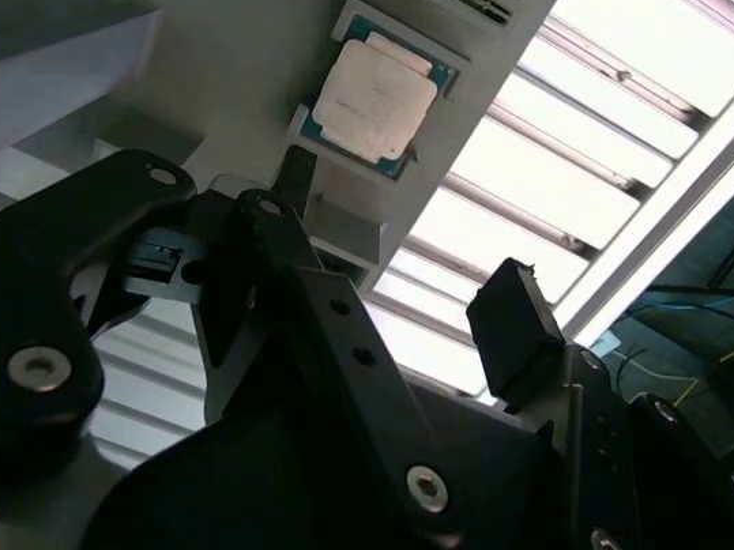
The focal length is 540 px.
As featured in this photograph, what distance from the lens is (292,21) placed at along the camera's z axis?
0.219 m

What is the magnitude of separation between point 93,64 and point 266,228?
0.418 ft

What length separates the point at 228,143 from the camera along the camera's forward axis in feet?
0.818

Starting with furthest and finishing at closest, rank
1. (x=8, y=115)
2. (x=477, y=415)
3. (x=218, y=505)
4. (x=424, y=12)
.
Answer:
(x=424, y=12), (x=8, y=115), (x=477, y=415), (x=218, y=505)

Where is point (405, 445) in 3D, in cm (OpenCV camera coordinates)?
(0.5, 2.1, 6.7)

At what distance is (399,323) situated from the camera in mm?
310

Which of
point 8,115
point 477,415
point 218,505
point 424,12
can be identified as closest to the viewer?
point 218,505

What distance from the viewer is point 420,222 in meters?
0.274

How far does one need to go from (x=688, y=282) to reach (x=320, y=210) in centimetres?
127.1

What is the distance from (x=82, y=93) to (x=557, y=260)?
231mm

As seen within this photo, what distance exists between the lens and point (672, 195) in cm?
26.3

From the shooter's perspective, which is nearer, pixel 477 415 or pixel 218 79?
pixel 477 415

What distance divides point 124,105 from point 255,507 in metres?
0.228

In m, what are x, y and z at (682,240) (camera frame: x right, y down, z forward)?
(0.163, -0.018, 0.274)

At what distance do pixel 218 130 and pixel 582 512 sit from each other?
0.222 m

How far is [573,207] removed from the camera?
0.268m

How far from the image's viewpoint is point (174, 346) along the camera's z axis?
327mm

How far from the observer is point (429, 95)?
0.722ft

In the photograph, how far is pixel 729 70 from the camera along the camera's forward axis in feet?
0.758

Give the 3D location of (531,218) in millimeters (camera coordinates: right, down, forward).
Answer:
(84, -29, 274)

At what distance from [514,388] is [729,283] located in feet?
4.451

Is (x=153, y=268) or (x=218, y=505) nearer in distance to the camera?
(x=218, y=505)

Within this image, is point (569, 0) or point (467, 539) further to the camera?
point (569, 0)
